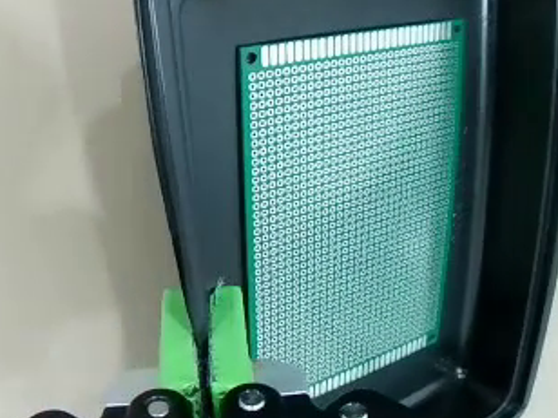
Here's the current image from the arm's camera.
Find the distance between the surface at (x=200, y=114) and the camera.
5.8 in.
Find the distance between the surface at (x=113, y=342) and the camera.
7.4 in.
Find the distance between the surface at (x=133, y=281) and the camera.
7.2 in.
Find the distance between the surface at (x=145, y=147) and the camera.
6.7 in.
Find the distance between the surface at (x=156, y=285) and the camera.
7.4 in.
